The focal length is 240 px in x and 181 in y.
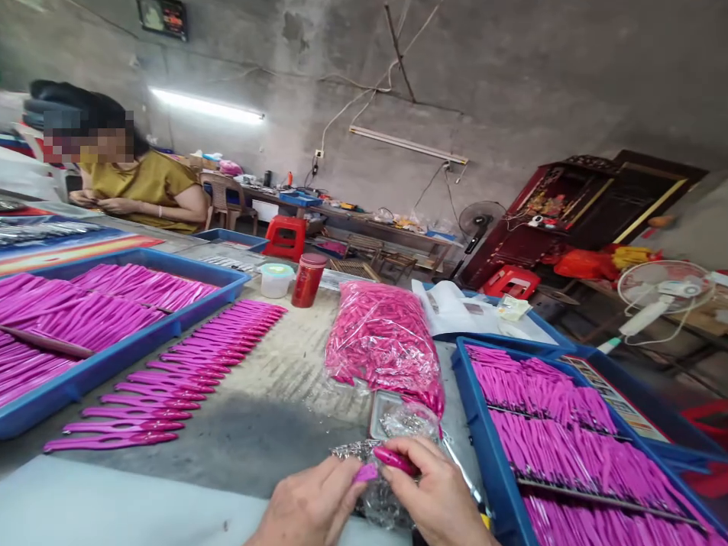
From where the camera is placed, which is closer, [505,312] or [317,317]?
[317,317]

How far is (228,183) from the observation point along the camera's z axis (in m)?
2.060

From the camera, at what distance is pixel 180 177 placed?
1026 mm

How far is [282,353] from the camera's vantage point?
483mm

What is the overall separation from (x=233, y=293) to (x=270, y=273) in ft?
0.345

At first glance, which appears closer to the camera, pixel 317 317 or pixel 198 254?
pixel 317 317

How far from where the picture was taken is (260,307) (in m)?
0.582

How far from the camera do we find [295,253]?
8.066 ft

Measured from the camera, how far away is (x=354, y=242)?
2.231 meters

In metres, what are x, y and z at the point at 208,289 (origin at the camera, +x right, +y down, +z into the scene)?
(-0.327, 0.047, 0.510)

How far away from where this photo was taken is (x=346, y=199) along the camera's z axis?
2.874 meters

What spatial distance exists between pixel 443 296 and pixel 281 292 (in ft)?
1.593

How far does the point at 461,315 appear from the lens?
0.665 m

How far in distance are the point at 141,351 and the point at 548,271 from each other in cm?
389.0

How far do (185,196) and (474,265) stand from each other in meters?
2.864

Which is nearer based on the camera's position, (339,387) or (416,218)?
(339,387)

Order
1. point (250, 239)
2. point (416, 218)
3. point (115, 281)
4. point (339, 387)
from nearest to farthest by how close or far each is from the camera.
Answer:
point (339, 387), point (115, 281), point (250, 239), point (416, 218)

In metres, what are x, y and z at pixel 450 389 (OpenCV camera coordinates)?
(0.182, 0.323, 0.485)

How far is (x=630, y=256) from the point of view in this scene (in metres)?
2.161

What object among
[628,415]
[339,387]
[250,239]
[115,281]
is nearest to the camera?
[339,387]

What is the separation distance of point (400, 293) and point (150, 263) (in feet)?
2.173

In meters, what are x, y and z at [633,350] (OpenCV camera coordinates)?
(2.668, 1.021, 2.247)

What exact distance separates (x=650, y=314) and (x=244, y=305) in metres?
2.232
